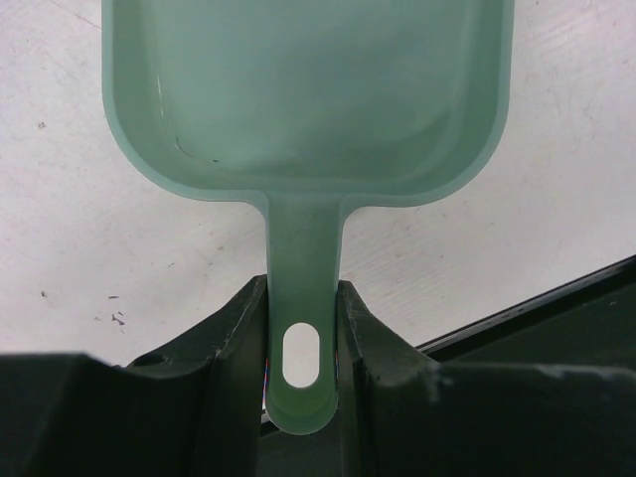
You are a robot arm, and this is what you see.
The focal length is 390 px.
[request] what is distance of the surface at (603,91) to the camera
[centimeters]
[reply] Approximately 18.6 cm.
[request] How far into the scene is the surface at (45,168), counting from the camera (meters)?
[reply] Approximately 0.190 m.
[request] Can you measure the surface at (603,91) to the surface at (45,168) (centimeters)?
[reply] About 27.4 cm.
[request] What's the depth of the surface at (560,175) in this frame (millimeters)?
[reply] About 203 mm from the camera.
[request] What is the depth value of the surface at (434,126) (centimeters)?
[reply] Around 15.4 cm.
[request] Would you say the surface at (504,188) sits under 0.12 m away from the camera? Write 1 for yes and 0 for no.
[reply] 0
